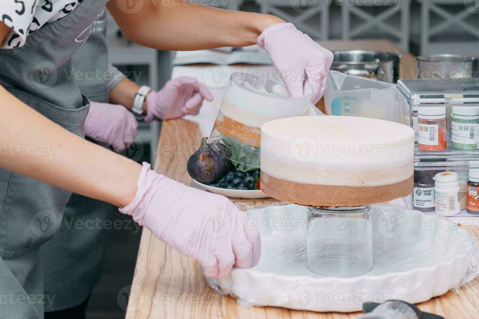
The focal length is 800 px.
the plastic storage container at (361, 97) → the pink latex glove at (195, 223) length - 21.2 in
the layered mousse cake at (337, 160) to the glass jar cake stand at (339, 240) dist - 5.3 in
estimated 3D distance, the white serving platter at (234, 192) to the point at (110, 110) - 18.4 in
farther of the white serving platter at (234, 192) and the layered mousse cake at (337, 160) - the white serving platter
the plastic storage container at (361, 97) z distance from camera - 53.5 in
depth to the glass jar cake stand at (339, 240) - 39.0 in
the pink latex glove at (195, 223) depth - 36.2 in
